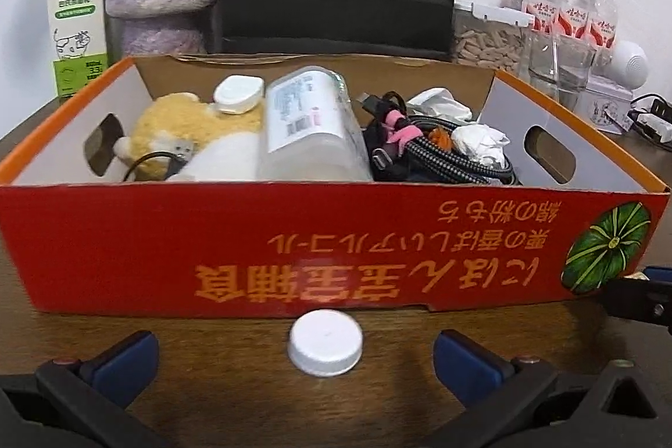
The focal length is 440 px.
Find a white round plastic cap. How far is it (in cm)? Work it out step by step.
Pixel: (326, 343)
Edge pixels: (288, 341), (363, 345)
Size in the image = √((363 - 288)² + (345 - 341)²) = 75 px
Actual size ≈ 3.0 cm
Depth = focal length · actual size / size in the image = 440 · 3.0 / 75 = 17.6 cm
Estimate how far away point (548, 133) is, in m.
0.281
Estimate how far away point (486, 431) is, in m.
0.066
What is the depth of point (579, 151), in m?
0.245
